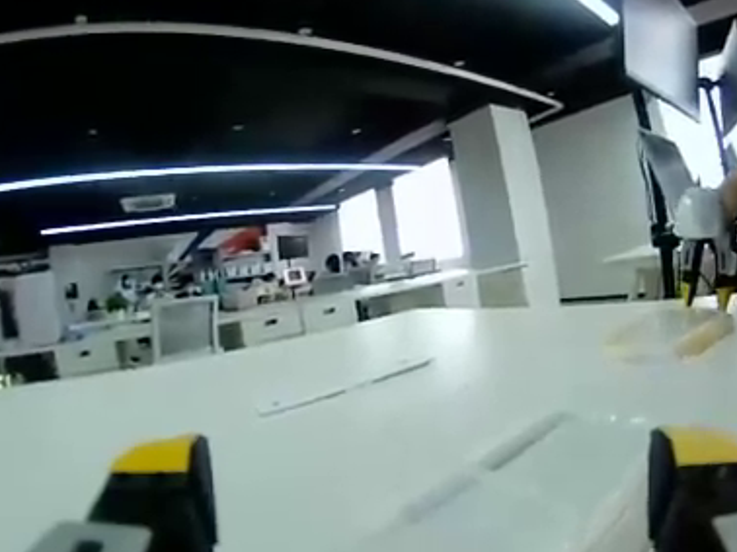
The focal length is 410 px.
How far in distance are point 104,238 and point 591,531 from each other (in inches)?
316.07

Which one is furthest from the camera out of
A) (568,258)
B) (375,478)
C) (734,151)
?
(568,258)

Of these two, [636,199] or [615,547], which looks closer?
[615,547]

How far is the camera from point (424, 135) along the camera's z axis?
5518mm

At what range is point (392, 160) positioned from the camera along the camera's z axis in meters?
6.234

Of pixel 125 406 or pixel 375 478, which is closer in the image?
pixel 375 478

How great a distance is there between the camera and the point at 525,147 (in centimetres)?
466.5

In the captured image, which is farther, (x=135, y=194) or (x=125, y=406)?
(x=135, y=194)

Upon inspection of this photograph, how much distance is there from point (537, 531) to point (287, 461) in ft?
0.828

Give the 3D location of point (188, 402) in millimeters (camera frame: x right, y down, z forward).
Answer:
(-307, 213, 622)

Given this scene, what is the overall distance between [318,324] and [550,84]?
13.018 feet

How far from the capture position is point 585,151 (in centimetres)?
479.9

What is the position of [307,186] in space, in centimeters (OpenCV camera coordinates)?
(-105.3, -148.9, 676.2)

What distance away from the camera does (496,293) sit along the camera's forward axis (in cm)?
450.5

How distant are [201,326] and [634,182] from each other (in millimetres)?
5059

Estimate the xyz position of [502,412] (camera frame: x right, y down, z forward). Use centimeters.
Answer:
(13.6, 14.5, 39.8)

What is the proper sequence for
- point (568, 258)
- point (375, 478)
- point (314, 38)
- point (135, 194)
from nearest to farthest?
point (375, 478) → point (314, 38) → point (568, 258) → point (135, 194)

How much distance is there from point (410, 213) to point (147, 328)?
5.037 meters

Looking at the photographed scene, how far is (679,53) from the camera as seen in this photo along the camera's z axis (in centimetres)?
76.5

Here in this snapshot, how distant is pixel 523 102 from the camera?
4.689 m

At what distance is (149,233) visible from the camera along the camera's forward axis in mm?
6868

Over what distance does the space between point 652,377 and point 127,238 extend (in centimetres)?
805.2

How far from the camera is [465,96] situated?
14.823 feet
